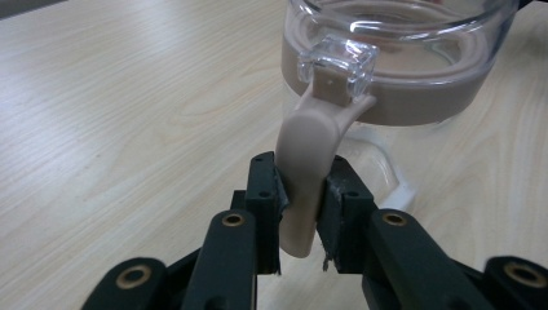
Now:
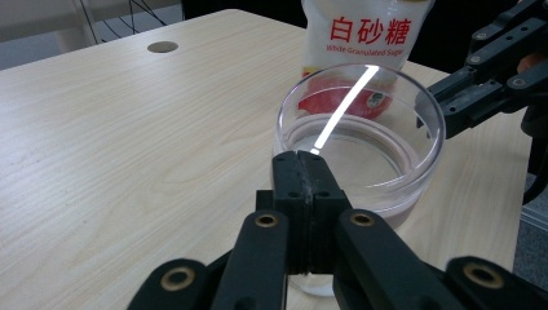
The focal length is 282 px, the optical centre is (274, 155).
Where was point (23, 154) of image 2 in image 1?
[30, 94]
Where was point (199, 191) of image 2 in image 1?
[222, 122]
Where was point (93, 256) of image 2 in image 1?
[110, 189]
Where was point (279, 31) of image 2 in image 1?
out of view
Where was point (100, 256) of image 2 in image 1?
[117, 188]
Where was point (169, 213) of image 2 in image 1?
[190, 144]
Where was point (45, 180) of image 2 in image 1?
[54, 118]
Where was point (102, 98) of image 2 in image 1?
[109, 39]
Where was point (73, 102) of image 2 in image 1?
[78, 44]
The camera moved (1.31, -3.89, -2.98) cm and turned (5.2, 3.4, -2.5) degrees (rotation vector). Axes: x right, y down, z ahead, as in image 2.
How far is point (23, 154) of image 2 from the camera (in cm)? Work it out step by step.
Match in image 1: (30, 94)
Lens distortion: small
Without the rotation = (30, 94) rotated by (-5.2, -3.4, 2.5) degrees = (6, 106)
Parallax in y = 106 - 154 = -48 px
Pixels from centre = 106 - 155 = -49 px
Depth = (focal length · move down - pixels from centre · move ahead) / parallax = (282 · (-3.89) - (-49) · (-2.98)) / (-48) = (-1096.98 - 146.02) / (-48) = -1243 / (-48) = 25.9 cm
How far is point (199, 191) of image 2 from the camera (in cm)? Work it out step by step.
Match in image 1: (222, 122)
Lens distortion: small
Without the rotation = (222, 122) rotated by (-5.2, -3.4, 2.5) degrees = (206, 145)
Parallax in y = 145 - 191 = -46 px
Pixels from centre = 145 - 155 = -10 px
Depth = (focal length · move down - pixels from centre · move ahead) / parallax = (282 · (-3.89) - (-10) · (-2.98)) / (-46) = (-1096.98 - 29.8) / (-46) = -1126.78 / (-46) = 24.5 cm
